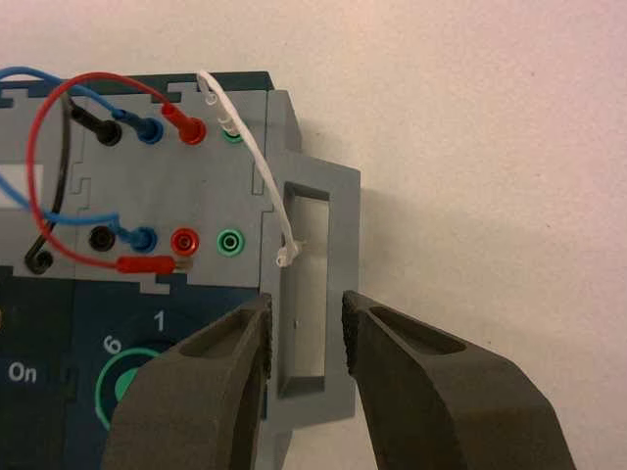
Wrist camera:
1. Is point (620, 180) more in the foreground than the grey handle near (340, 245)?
No
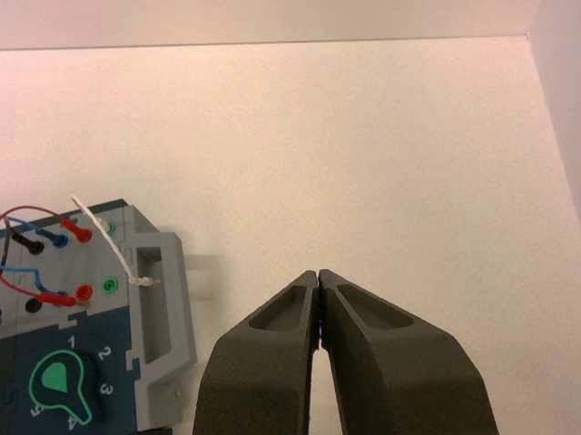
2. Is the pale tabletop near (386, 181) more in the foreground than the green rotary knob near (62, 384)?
No
